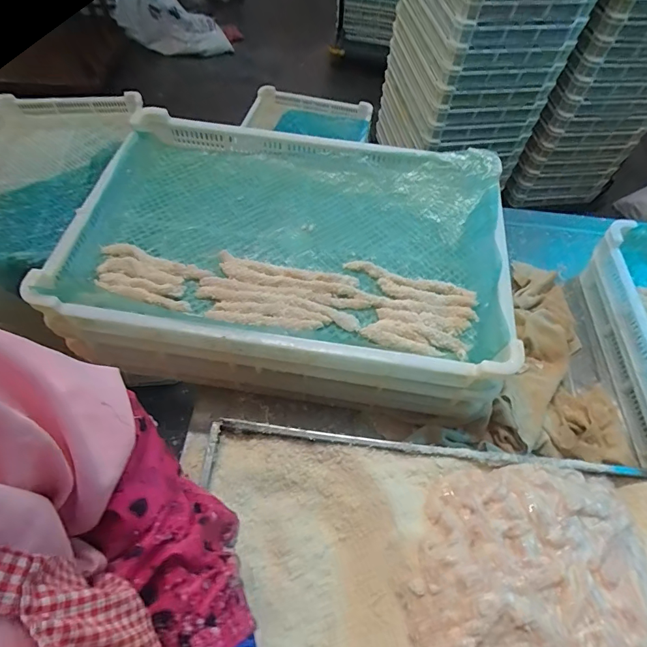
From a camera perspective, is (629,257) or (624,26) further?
(624,26)

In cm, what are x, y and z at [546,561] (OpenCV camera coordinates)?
(23.4, 25.0, 43.9)

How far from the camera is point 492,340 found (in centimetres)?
50.3

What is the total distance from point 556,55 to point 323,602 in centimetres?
156.7

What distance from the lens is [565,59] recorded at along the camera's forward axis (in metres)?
1.293

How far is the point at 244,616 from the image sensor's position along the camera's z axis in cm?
31.7

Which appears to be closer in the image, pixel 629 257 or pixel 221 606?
pixel 221 606

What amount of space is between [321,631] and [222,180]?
64.6 centimetres

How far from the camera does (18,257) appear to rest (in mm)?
936

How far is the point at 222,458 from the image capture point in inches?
20.23

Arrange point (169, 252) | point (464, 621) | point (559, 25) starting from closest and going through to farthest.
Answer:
point (464, 621) → point (169, 252) → point (559, 25)

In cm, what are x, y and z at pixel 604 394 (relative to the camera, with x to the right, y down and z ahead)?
(42.9, 10.9, 63.9)

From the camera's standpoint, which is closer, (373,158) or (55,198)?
(373,158)

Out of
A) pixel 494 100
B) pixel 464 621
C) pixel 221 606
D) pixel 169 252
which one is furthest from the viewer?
pixel 494 100

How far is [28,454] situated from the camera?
0.231 metres

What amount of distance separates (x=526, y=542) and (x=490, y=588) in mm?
68

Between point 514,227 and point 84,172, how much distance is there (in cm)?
109.5

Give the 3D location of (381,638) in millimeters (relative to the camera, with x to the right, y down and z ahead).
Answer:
(62, 333, 442)

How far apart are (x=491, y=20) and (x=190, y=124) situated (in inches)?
37.31

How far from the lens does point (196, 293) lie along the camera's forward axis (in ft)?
1.838

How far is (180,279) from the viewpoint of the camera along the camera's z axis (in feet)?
1.862

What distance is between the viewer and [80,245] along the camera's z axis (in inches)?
22.67

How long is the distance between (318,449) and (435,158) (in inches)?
19.13
